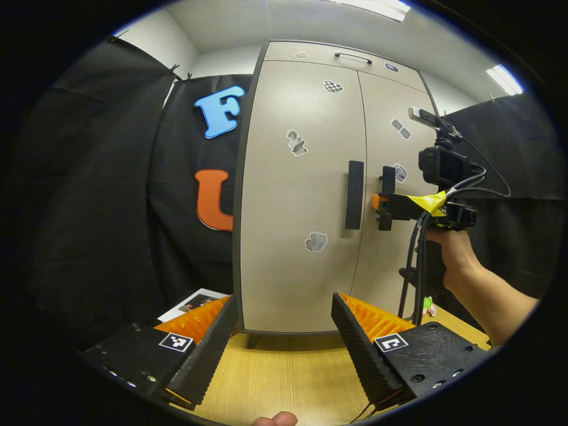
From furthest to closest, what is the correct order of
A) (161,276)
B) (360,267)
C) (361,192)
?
(161,276) > (360,267) > (361,192)

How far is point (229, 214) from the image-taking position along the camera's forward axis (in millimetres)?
788

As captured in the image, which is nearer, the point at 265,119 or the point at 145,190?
the point at 265,119

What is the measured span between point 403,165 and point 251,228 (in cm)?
37.7

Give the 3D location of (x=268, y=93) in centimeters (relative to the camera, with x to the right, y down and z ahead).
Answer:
(-3.7, -29.7, 33.6)

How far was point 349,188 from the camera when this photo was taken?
1.099 ft

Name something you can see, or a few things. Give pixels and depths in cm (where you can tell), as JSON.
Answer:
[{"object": "beige shoe cabinet", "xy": [299, 177], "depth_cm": 36.0}, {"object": "thin handle", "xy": [352, 56]}, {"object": "printed sheet", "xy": [192, 302], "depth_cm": 51.1}]

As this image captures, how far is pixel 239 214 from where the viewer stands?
0.363m

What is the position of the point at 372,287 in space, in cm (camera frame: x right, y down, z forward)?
(21.7, 20.9, 39.6)

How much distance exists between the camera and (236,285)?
38.4 centimetres

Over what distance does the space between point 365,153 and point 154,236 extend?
35.39 inches

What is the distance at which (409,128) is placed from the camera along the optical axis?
0.354 metres

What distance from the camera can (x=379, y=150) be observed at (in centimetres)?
35.9

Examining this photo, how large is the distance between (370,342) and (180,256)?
0.892 metres

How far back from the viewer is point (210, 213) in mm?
777

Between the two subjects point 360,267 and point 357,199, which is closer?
point 357,199

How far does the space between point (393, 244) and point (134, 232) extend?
909mm

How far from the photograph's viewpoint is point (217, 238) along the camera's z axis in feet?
2.557
